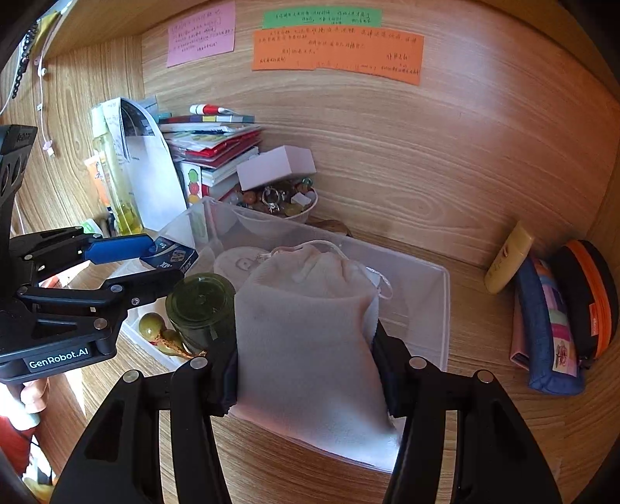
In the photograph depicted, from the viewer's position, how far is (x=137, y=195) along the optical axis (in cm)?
28.7

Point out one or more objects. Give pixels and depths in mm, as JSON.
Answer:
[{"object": "yellow tube", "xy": [508, 260], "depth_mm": 216}, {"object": "white drawstring cloth pouch", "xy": [310, 330], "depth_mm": 83}]

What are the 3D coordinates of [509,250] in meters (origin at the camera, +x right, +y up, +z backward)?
(0.247, 0.009, -0.213)

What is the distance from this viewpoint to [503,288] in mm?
256

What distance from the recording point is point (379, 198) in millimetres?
297

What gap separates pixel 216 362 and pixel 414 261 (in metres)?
0.169

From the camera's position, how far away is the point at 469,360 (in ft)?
0.619

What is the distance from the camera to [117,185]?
10.07 inches

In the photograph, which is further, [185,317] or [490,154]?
[490,154]

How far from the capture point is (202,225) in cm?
24.8

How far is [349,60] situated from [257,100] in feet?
0.441

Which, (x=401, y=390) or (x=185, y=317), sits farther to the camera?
(x=185, y=317)

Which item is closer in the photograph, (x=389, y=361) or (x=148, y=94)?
(x=389, y=361)

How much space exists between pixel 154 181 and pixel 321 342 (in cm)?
28.9

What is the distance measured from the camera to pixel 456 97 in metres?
0.177

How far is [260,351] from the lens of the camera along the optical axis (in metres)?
0.084

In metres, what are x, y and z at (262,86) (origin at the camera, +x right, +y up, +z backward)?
(-0.057, 0.226, -0.254)

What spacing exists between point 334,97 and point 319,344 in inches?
10.65
